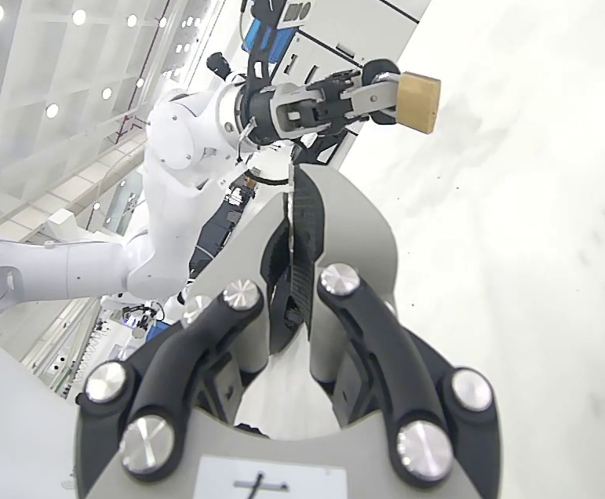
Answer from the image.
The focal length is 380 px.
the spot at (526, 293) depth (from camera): 8.8 inches.
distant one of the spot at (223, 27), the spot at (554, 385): The spot at (223, 27).
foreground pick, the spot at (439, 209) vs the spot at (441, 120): The spot at (439, 209).
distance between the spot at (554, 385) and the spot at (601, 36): 8.6 inches.
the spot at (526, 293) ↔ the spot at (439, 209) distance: 5.1 inches.
